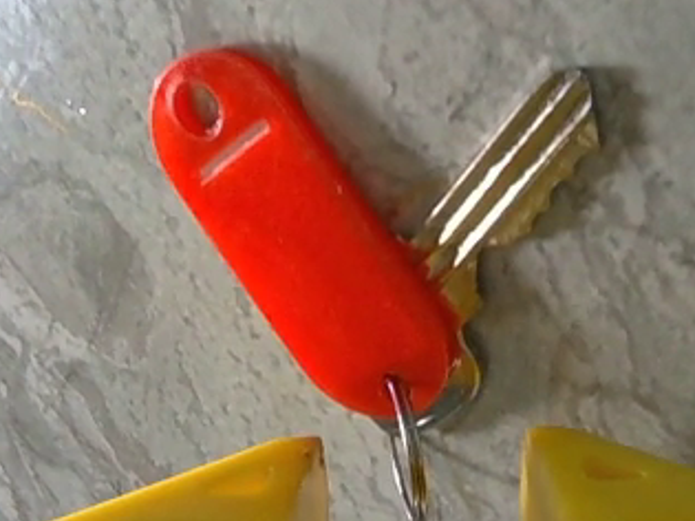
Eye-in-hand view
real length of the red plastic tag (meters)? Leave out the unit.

0.048

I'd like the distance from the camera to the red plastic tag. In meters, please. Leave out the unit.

0.097

